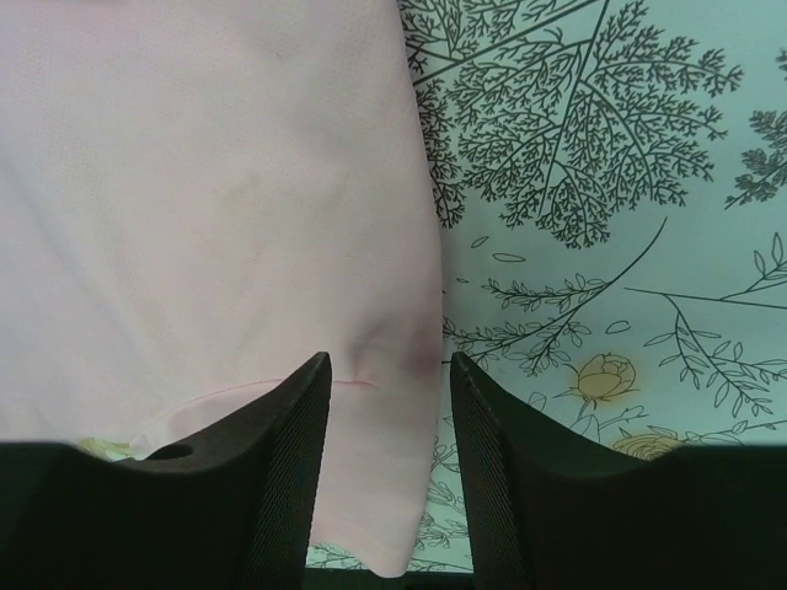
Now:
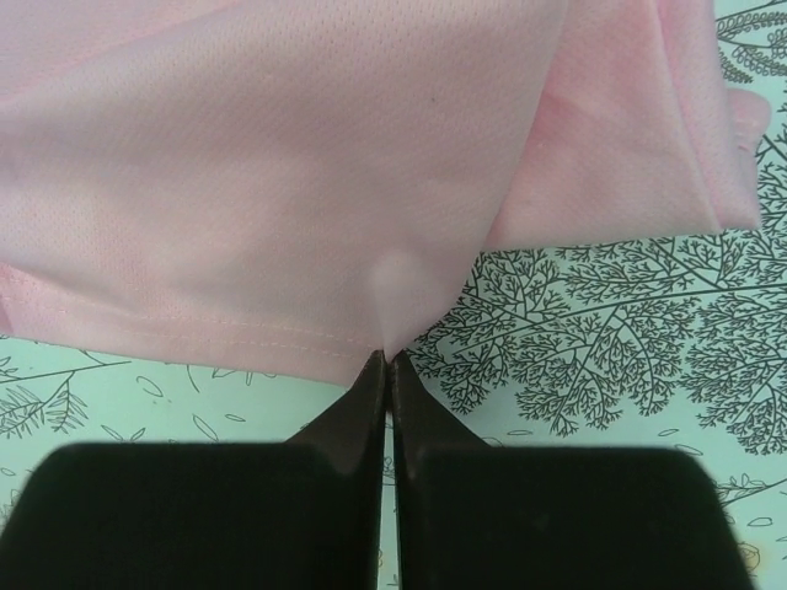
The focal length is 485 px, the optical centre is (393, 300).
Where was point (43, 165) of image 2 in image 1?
out of view
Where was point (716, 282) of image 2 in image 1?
[449, 54]
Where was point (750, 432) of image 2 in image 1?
[562, 223]
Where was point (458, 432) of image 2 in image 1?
on the gripper
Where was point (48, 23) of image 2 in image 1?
out of view
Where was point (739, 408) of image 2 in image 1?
[538, 198]
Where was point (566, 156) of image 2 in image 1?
out of view
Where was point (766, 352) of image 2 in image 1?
[537, 122]
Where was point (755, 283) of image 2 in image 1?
[489, 42]
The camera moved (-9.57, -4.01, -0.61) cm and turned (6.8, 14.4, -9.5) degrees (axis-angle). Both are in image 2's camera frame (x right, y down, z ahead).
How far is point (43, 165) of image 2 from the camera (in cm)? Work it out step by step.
Same point in image 1: out of view, so can't triangulate
Estimated depth ≈ 12.8 cm
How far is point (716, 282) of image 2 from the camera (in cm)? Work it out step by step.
Same point in image 1: (449, 54)
Lens distortion: small
With the camera's turn undone = (449, 54) rotated by (-6.8, -14.4, 9.5) degrees = (360, 126)
Parallax in x = 360 − 716 = -356 px
Pixels from centre = 360 − 393 = -33 px
Depth = (focal length × move right − pixels from centre × move ahead) / parallax = (485 × (-9.57) − (-33) × (-0.61)) / (-356) = (-4641.45 − 20.13) / (-356) = -4661.58 / (-356) = 13.1 cm
